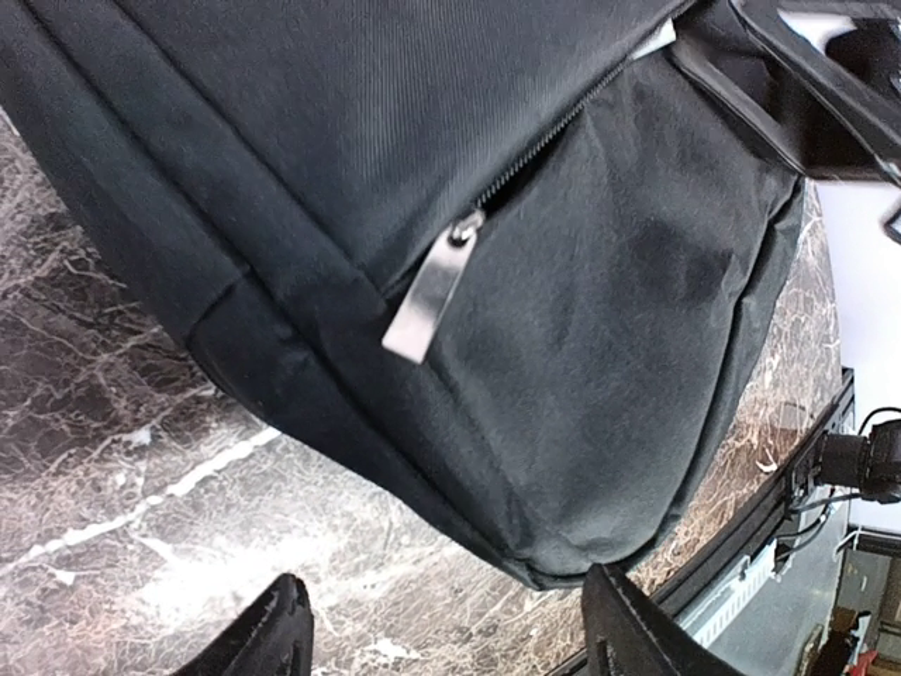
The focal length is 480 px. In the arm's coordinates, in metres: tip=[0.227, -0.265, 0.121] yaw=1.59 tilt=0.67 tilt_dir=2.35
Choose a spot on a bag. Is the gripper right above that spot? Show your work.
Bag: pixel (296, 175)
Spot straight below the gripper: (314, 480)
Offset right in the picture ≈ -0.026 m
Offset up in the picture ≈ 0.089 m
Picture right, in the arm's axes = (cos(yaw), sin(yaw)) = (cos(1.59), sin(1.59)) = (-0.019, 1.000)
Picture up, in the arm's axes = (-sin(yaw), cos(yaw)) = (-1.000, -0.019)
Move = offset right × picture right + offset up × picture up = -0.026 × (-0.019, 1.000) + 0.089 × (-1.000, -0.019) = (-0.089, -0.028) m
New position = tip + move = (0.227, -0.265) + (-0.089, -0.028) = (0.138, -0.293) m
Distance to move = √((-0.089)² + (-0.028)²) = 0.093 m
Lined up (within 0.02 m)? 0.093 ≥ 0.02, so no
